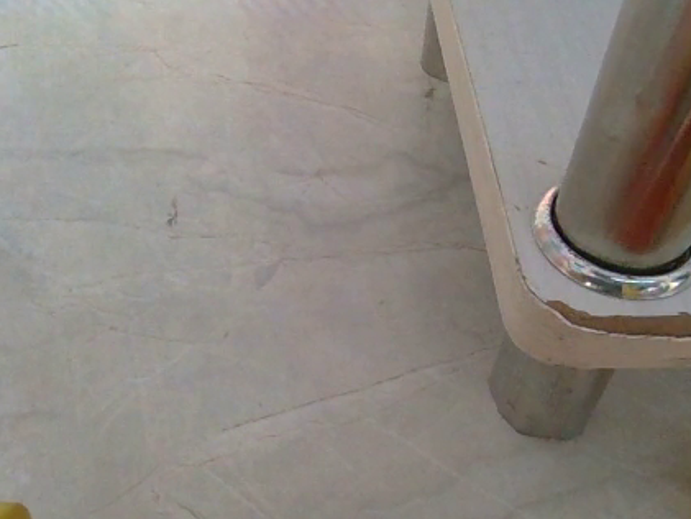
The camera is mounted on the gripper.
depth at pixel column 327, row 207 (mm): 218
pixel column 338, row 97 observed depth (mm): 259
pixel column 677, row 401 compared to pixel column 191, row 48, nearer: pixel column 677, row 401
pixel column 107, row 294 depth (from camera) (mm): 193
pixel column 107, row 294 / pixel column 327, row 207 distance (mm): 75
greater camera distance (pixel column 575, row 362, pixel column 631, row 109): pixel column 575, row 362
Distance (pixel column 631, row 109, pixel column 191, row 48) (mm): 224
